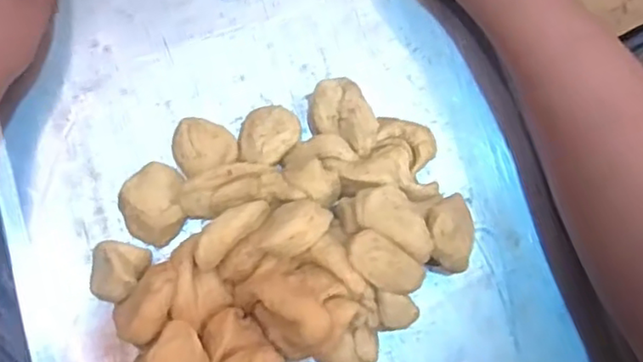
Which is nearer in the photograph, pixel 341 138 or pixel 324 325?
pixel 324 325

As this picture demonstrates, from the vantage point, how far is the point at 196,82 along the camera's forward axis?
37.9cm

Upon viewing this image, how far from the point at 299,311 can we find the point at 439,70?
7.10 inches

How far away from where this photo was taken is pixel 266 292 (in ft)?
1.044

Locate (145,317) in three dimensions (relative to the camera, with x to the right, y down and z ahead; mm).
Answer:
(-90, 69, 317)

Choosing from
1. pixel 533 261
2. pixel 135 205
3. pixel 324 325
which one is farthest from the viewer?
pixel 533 261

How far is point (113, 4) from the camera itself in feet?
1.231

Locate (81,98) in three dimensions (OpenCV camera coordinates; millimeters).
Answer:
(-145, -49, 361)

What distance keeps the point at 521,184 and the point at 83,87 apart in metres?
0.270

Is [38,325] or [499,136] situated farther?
[499,136]

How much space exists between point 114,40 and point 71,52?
27mm

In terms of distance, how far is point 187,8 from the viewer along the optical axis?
38.4cm

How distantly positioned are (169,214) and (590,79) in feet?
0.762

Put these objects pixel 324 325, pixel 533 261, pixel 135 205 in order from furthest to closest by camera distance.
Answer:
pixel 533 261
pixel 135 205
pixel 324 325

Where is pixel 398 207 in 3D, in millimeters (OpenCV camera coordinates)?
(39, 13, 338)

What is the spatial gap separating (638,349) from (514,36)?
6.69 inches

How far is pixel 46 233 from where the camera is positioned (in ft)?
1.139

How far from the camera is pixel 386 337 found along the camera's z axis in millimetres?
372

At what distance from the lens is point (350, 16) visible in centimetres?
39.8

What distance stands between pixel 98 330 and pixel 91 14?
0.189 meters

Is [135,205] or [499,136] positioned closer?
[135,205]

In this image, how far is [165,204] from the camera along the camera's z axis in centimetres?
34.9

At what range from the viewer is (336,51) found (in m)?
0.395
